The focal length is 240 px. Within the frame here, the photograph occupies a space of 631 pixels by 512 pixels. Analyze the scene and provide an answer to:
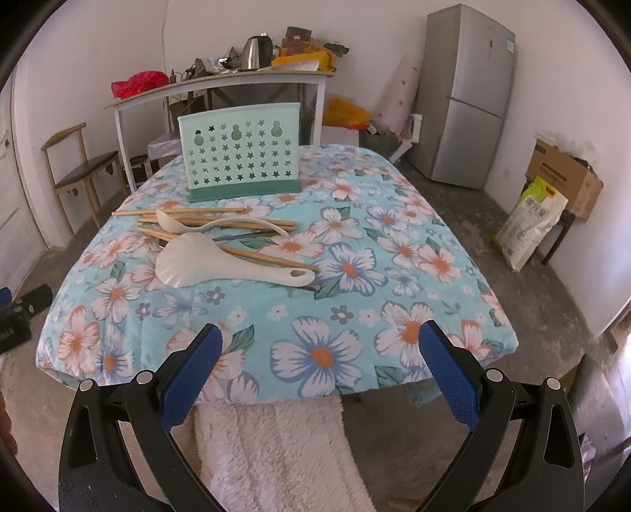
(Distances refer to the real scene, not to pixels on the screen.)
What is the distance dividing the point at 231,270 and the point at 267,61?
110.7 centimetres

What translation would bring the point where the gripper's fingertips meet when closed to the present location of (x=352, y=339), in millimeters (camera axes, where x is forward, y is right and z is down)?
(52, 22, 26)

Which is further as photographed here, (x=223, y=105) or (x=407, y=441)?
(x=223, y=105)

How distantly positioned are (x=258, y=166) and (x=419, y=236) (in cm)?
25.1

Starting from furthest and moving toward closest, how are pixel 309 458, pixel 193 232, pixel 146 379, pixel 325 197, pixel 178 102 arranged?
pixel 178 102
pixel 325 197
pixel 193 232
pixel 309 458
pixel 146 379

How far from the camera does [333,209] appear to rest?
32.8cm

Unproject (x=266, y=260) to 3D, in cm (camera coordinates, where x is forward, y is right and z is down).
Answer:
(24.4, -5.8, 0.1)

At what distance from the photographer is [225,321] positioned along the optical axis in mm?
184

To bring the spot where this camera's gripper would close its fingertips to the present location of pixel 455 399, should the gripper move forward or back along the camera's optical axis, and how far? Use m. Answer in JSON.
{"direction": "back", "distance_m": 0.064}

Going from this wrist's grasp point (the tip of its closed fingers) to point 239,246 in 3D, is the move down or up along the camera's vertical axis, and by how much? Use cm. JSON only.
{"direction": "up", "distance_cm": 5.0}

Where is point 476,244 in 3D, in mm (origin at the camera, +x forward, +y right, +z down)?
(1210, 895, -83)

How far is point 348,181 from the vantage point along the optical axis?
0.413 metres

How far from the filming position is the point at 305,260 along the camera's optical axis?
0.249m

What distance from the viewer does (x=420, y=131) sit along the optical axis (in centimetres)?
181.8

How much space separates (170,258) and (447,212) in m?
1.615

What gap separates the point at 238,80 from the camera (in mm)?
763

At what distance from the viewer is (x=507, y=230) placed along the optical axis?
3.545 feet

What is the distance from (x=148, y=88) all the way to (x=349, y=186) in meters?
1.239

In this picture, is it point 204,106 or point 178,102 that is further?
point 204,106

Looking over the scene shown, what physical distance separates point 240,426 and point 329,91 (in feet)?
7.666

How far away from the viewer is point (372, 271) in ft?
0.821

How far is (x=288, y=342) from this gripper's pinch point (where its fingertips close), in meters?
0.059

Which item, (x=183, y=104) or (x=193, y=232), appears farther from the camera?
(x=183, y=104)

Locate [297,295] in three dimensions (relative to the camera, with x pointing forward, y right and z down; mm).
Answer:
(213, -22, 32)

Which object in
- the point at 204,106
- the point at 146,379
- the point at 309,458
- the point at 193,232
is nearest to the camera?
the point at 146,379

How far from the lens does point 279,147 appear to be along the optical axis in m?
0.315

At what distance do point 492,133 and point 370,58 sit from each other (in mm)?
1245
